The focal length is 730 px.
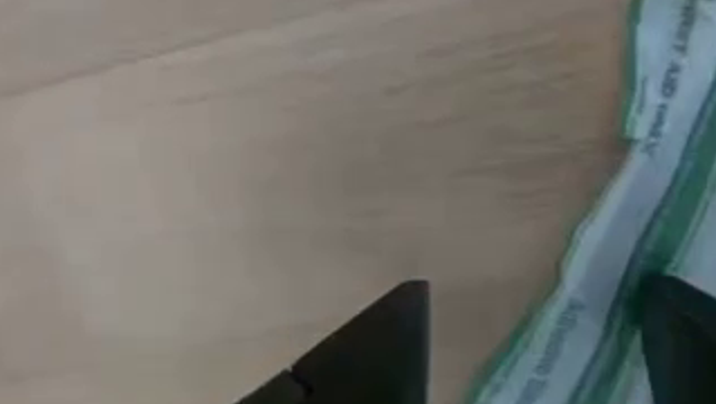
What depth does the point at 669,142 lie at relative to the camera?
0.328ft

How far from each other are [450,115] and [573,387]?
47 millimetres

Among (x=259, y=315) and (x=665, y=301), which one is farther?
(x=259, y=315)

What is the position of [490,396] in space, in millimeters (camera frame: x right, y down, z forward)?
(21, 31, 116)

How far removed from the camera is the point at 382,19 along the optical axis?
0.353 ft

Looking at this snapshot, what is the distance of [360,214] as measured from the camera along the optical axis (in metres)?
0.116

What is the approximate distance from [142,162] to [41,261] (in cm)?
2.7

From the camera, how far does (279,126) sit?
0.116 meters

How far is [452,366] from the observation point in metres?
0.117

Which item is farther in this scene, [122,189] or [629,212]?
[122,189]

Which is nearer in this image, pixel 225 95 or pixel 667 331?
pixel 667 331

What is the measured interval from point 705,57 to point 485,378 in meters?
0.060

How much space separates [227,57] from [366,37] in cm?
2.2

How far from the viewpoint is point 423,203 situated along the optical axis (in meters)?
0.113

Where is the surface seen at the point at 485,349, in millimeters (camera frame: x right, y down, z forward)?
(21, 23, 115)

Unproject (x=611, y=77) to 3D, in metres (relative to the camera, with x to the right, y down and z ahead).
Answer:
(0.036, -0.018, 0.100)

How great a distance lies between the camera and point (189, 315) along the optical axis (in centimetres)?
12.8

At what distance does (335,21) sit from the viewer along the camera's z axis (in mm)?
110

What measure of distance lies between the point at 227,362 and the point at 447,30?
67 mm

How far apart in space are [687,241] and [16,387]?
4.67 inches

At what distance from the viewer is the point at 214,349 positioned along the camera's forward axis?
0.128 meters
